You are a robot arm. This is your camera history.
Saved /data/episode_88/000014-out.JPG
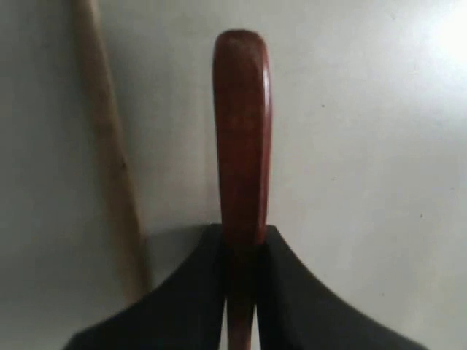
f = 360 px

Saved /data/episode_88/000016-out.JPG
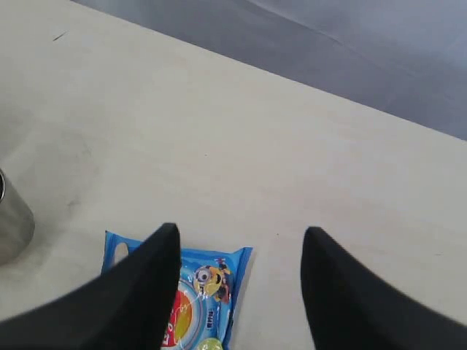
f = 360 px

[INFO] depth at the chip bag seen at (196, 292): 0.29 metres.
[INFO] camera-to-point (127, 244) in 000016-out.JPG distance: 0.31 metres.
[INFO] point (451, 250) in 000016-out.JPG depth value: 0.39 metres.
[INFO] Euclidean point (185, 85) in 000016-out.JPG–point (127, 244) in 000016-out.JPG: 0.22 metres.
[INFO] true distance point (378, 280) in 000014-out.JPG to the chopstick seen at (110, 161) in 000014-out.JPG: 0.17 metres.
